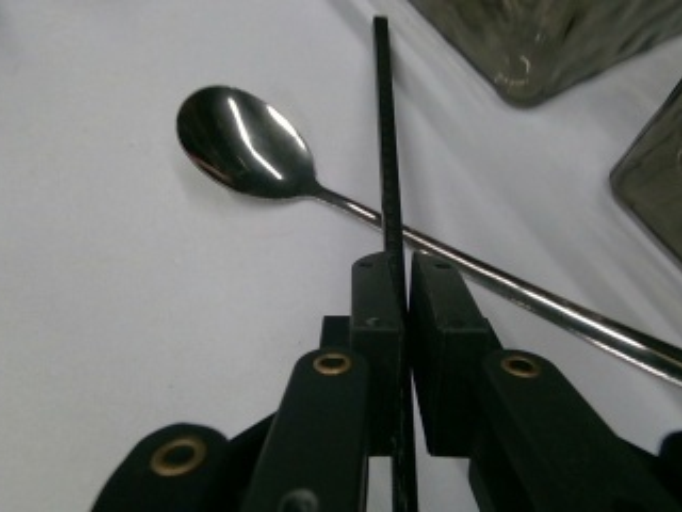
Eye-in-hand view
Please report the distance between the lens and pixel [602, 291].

Approximately 139 millimeters.

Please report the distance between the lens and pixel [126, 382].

Approximately 138 millimeters.

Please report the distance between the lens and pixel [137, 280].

Approximately 153 millimeters.

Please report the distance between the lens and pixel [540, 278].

Approximately 142 millimeters.

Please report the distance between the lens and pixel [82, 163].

Approximately 177 millimeters.

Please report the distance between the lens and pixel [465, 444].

Approximately 76 millimeters.

